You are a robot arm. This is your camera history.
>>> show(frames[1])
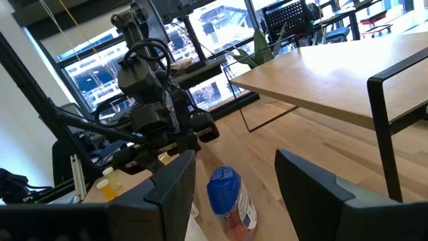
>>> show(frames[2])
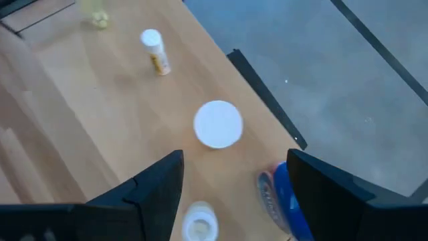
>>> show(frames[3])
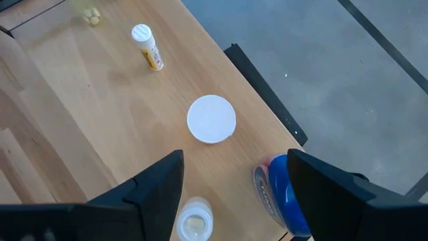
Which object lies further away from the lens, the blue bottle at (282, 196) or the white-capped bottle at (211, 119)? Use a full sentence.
Comparing the blue bottle at (282, 196) with the white-capped bottle at (211, 119), the object at greater depth is the white-capped bottle.
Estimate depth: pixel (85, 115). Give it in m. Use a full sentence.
The distance from the camera to pixel (85, 115) is 0.26 meters.
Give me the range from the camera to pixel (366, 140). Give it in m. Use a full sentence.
The picture puts pixel (366, 140) at a depth of 1.30 meters.
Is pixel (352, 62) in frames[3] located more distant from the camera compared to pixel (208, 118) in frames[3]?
Yes
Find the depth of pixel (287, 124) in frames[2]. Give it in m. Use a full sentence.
Pixel (287, 124) in frames[2] appears at a camera distance of 1.30 meters.
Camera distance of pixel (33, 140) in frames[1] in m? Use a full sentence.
The distance between the lens and pixel (33, 140) in frames[1] is 2.18 meters.
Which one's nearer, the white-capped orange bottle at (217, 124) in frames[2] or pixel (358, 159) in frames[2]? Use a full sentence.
Of the white-capped orange bottle at (217, 124) in frames[2] and pixel (358, 159) in frames[2], the lower depth value goes to the white-capped orange bottle at (217, 124) in frames[2].
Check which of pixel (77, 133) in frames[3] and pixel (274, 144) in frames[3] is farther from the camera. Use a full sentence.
Between pixel (77, 133) in frames[3] and pixel (274, 144) in frames[3], the one lying at greater depth is pixel (77, 133) in frames[3].
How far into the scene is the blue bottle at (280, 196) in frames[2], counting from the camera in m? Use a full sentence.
From the lens, the blue bottle at (280, 196) in frames[2] is about 0.18 meters away.
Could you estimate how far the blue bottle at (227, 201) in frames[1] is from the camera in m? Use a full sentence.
Measured from the camera, the blue bottle at (227, 201) in frames[1] is 0.26 meters away.
